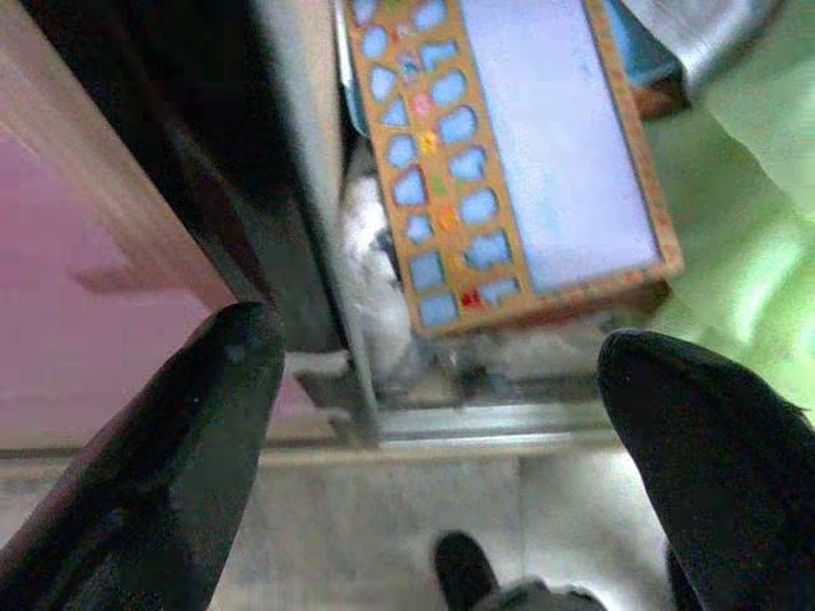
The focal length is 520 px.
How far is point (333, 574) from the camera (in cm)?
57.8
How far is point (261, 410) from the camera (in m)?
0.09
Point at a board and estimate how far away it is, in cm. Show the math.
Location: (510, 166)
Edges: (380, 174), (636, 111)
Apparent span = √((636 - 380)² + (174 - 111)²) = 264 px
True span ≈ 16.8 cm
Distance = focal length × true span / apparent span = 520 × 16.8 / 264 = 33.1 cm
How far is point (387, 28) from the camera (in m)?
0.34
